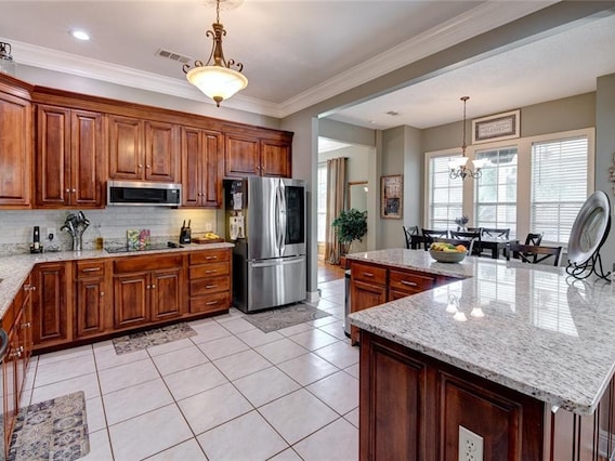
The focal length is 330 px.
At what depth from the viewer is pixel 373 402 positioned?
4.26 ft

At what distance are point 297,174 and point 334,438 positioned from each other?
12.2ft

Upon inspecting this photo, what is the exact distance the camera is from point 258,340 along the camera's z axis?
344 centimetres

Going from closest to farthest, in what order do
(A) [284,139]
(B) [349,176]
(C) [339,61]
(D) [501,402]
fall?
(D) [501,402]
(C) [339,61]
(A) [284,139]
(B) [349,176]

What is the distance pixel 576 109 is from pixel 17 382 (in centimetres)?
730

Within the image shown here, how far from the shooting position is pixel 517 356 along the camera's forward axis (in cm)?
99

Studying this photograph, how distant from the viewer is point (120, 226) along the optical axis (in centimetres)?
395

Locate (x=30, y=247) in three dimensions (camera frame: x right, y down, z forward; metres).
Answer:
(-2.89, 0.18, 3.33)

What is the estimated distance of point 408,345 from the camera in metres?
1.12

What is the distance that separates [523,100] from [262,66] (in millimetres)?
4251

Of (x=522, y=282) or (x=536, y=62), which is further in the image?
(x=536, y=62)

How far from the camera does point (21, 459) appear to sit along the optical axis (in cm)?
175

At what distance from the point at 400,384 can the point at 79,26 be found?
3.79 metres

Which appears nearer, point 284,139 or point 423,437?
point 423,437

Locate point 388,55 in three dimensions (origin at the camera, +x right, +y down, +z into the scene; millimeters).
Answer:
(855, -1865, 3493)

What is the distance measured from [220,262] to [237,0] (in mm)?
2797

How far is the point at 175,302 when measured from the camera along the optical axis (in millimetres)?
3791

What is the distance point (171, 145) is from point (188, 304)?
197 centimetres

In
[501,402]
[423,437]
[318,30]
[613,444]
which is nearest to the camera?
[501,402]

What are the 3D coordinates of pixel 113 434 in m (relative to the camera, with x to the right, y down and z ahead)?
(-1.21, 1.27, 2.00)

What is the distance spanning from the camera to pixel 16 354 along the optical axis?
77.9 inches

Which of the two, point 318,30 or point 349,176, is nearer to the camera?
point 318,30

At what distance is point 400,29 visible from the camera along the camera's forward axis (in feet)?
9.99
